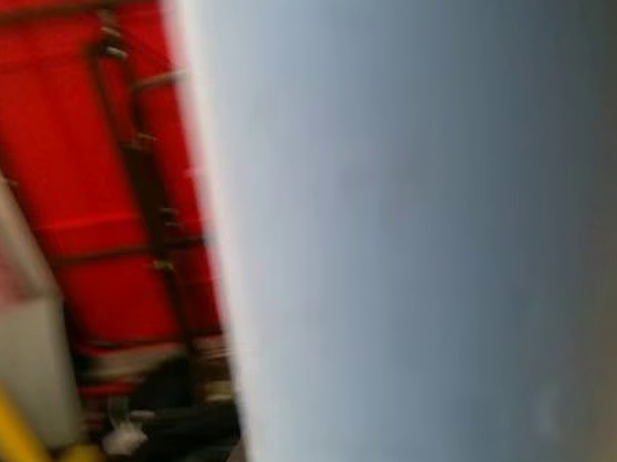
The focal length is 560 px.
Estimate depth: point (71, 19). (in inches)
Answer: 29.3 inches
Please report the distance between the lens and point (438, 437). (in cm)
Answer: 5.3 centimeters
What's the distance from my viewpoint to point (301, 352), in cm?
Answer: 5.9 centimeters
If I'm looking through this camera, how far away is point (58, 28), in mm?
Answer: 748 millimeters
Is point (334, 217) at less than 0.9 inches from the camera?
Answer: no
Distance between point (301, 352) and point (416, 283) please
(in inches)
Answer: 0.6 inches
